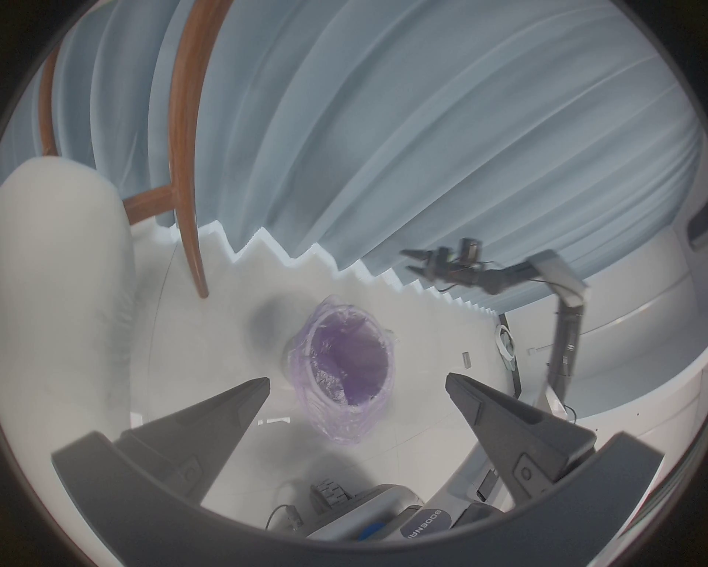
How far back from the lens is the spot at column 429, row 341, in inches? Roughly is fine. It's 38 inches away.
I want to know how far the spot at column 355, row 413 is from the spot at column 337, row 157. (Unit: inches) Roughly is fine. Close to 21 inches.
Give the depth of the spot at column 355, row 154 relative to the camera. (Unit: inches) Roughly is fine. About 14 inches from the camera.
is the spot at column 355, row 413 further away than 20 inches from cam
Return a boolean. False
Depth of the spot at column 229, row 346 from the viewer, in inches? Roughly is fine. About 17 inches.
